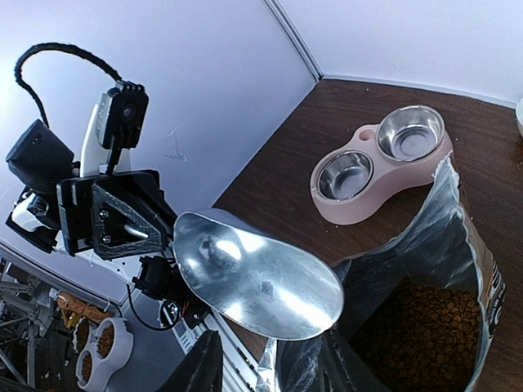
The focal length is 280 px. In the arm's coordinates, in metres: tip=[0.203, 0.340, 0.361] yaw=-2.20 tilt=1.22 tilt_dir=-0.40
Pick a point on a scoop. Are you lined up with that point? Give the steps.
Scoop: at (274, 289)
Spot straight below the gripper: (399, 371)
Offset right in the image ≈ -0.010 m
Offset up in the image ≈ 0.032 m
Image right, in the arm's axes = (cos(yaw), sin(yaw)) = (cos(-2.20), sin(-2.20)) = (-0.589, -0.808)
Image up, in the arm's axes = (-sin(yaw), cos(yaw)) = (0.808, -0.589)
Move = offset right · image right + offset up · image up = -0.010 · (-0.589, -0.808) + 0.032 · (0.808, -0.589) = (0.032, -0.011) m
Target = tip + move = (0.203, 0.340) + (0.032, -0.011) = (0.235, 0.329) m
Distance to move = √(0.032² + (-0.011)²) = 0.034 m
Lined up (within 0.02 m)? 0.034 ≥ 0.02, so no
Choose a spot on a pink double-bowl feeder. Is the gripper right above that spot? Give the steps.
Pink double-bowl feeder: at (391, 157)
Spot straight below the gripper: (399, 371)
Offset right in the image ≈ 0.087 m (measured parallel to the ground, though from here the point appears left of the landing spot)
Offset up in the image ≈ 0.336 m
Image right, in the arm's axes = (cos(yaw), sin(yaw)) = (cos(-2.20), sin(-2.20)) = (-0.589, -0.808)
Image up, in the arm's axes = (-sin(yaw), cos(yaw)) = (0.808, -0.589)
Move = offset right · image right + offset up · image up = 0.087 · (-0.589, -0.808) + 0.336 · (0.808, -0.589) = (0.220, -0.268) m
Target = tip + move = (0.203, 0.340) + (0.220, -0.268) = (0.423, 0.072) m
Distance to move = √(0.220² + (-0.268)²) = 0.347 m
Lined up (within 0.02 m)? 0.347 ≥ 0.02, so no
